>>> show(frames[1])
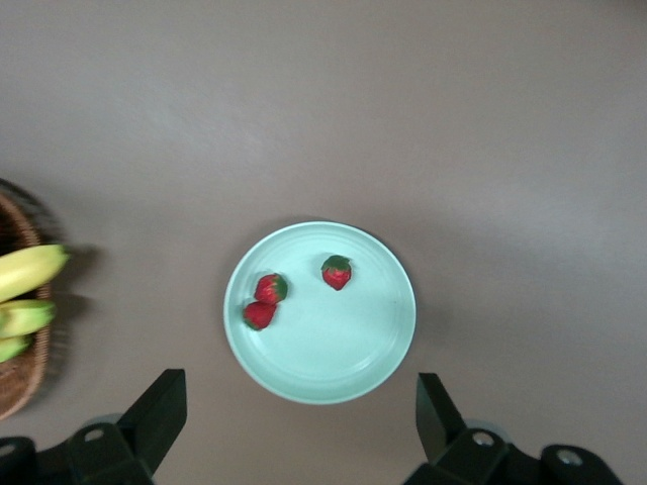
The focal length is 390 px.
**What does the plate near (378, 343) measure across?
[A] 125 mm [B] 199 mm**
B

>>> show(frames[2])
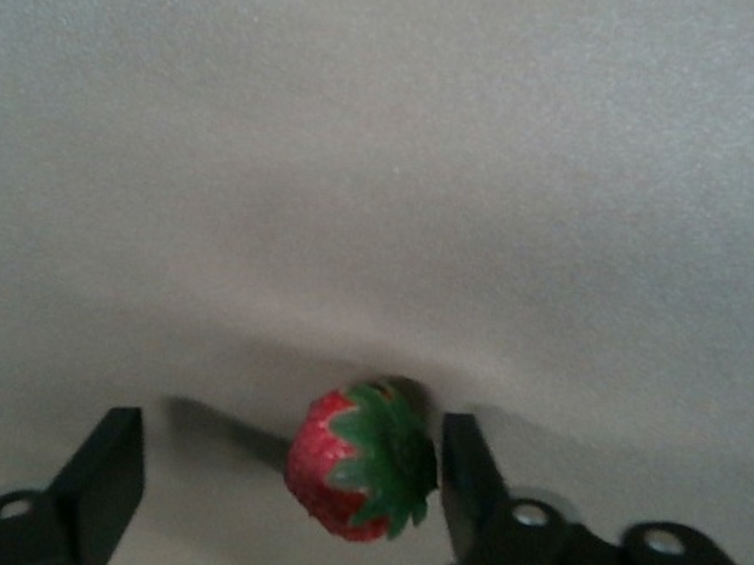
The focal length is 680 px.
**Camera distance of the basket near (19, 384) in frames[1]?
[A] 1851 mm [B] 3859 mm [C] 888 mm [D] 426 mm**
D

